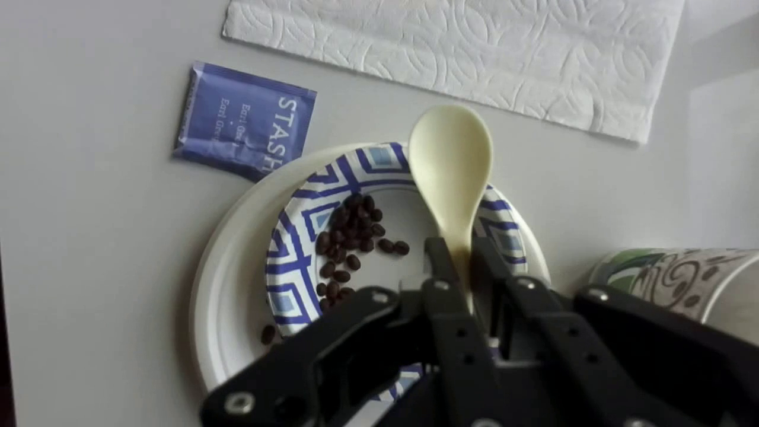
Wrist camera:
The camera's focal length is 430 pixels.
Of the white spoon and the embossed white paper towel, which one is farther from the camera?
[A] the white spoon [B] the embossed white paper towel
Answer: [B] the embossed white paper towel
How wide is the purple tea packet, for grasping purposes?
[A] 0.154 meters [B] 0.075 meters
Answer: [B] 0.075 meters
please estimate depth for the purple tea packet
[A] 0.164 meters [B] 0.270 meters [C] 0.100 meters
Answer: [B] 0.270 meters
